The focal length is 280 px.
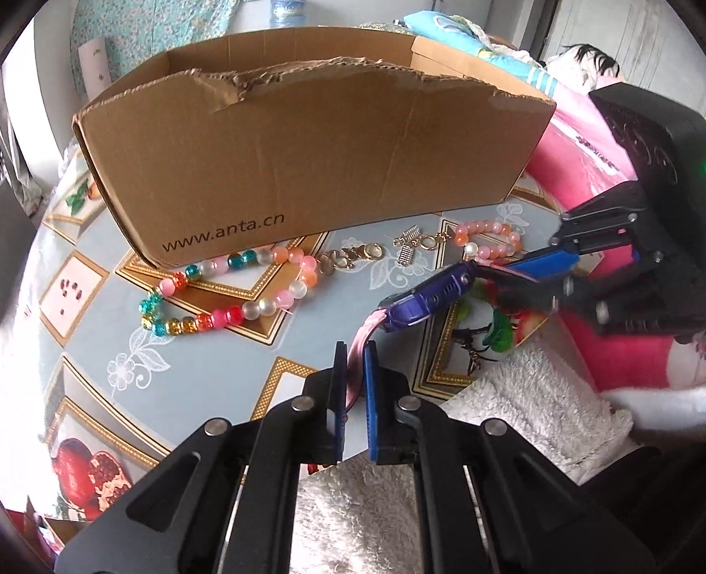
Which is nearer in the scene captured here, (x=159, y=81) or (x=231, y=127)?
(x=159, y=81)

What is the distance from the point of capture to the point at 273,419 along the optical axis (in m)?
0.072

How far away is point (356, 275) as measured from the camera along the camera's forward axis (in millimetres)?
164

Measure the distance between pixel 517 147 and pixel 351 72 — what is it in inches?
5.74

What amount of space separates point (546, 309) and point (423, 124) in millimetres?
118

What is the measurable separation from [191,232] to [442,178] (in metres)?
0.162

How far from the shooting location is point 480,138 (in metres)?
0.149

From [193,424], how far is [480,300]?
0.177 metres

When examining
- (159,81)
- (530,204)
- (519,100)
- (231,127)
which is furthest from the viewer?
(530,204)

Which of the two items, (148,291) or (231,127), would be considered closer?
(231,127)

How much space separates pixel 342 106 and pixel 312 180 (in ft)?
0.147

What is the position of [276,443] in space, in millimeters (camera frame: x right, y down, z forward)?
(-20, 41, 62)

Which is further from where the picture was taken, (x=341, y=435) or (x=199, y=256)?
(x=199, y=256)

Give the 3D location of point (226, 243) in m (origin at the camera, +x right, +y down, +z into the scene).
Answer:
(-0.077, -0.026, 0.155)

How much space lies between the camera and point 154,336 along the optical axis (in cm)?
12.6

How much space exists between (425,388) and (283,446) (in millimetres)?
88

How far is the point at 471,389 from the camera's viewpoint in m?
0.144

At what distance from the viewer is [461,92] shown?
11.5 centimetres

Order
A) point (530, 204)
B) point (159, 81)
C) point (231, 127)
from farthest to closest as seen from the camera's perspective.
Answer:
point (530, 204) → point (231, 127) → point (159, 81)

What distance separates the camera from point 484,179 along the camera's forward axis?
0.614ft

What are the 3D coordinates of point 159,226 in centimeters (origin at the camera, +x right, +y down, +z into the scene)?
(-10.5, -3.2, 12.2)

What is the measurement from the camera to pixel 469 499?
1.69 inches

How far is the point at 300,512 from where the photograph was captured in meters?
0.097
